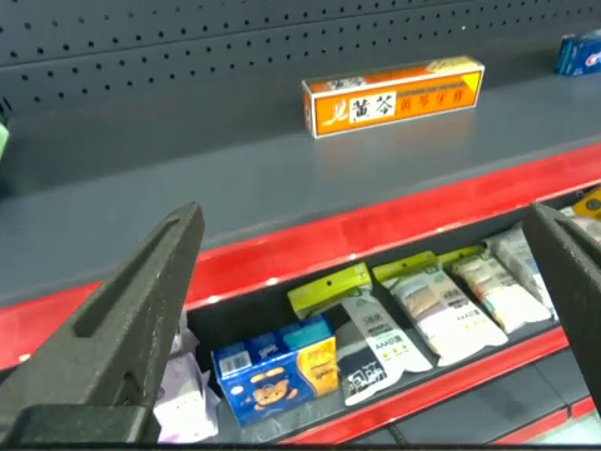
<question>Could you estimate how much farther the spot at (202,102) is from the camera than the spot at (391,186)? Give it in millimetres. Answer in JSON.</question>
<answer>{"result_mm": 159}</answer>
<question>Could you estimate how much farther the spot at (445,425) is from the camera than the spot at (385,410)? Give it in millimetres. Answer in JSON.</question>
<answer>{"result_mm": 324}</answer>
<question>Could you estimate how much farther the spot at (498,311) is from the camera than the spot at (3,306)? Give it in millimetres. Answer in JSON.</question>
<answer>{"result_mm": 403}</answer>
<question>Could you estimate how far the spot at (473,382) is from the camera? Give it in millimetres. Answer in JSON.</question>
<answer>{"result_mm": 671}</answer>
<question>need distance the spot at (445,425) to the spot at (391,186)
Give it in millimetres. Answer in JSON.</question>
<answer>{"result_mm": 848}</answer>
